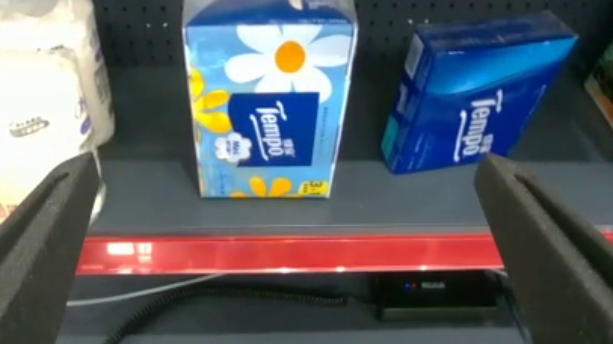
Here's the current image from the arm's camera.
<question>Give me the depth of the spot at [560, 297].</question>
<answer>9.6 centimeters</answer>
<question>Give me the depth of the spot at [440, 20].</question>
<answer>67.2 centimeters</answer>
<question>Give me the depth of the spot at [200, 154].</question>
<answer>46.4 centimeters</answer>
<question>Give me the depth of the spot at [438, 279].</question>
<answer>90.2 centimeters</answer>
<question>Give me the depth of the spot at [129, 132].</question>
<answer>56.8 centimeters</answer>
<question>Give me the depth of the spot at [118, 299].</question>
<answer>82.7 centimeters</answer>
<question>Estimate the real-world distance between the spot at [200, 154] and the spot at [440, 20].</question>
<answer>38.5 centimeters</answer>
